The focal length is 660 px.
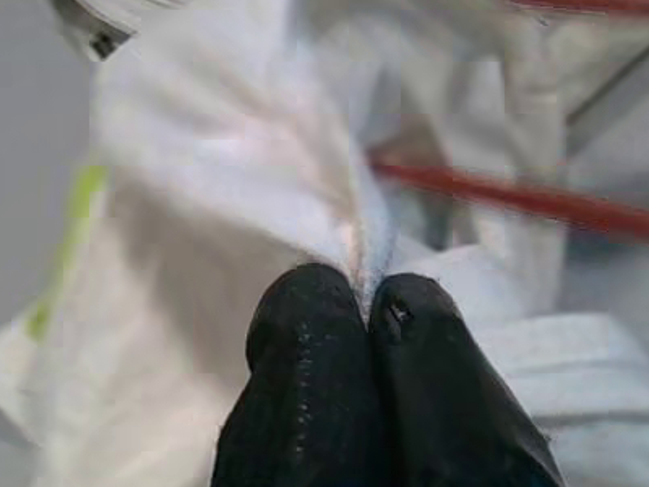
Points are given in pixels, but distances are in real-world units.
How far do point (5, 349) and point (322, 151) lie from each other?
272 mm

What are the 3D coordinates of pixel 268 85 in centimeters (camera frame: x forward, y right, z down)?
(12.3, -1.1, -3.0)

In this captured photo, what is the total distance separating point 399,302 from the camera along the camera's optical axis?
0.082 meters

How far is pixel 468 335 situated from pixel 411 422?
0.016 m

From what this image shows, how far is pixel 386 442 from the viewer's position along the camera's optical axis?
66 mm

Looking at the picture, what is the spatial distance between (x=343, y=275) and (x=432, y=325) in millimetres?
19

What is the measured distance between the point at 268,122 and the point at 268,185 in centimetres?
1.6

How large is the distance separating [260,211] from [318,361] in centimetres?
4.1

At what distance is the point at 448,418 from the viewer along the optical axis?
63mm

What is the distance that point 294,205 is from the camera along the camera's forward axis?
105 mm

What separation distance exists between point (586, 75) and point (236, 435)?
258 mm

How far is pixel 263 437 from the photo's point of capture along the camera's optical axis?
0.206 feet

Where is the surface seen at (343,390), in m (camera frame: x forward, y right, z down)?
(0.066, 0.002, 0.015)

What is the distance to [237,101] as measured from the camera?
0.409 ft

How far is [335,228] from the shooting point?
100 millimetres

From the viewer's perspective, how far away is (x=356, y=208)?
10.1 cm

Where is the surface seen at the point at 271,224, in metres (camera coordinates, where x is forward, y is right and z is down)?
(0.102, -0.008, -0.003)

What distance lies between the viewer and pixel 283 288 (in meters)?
0.086
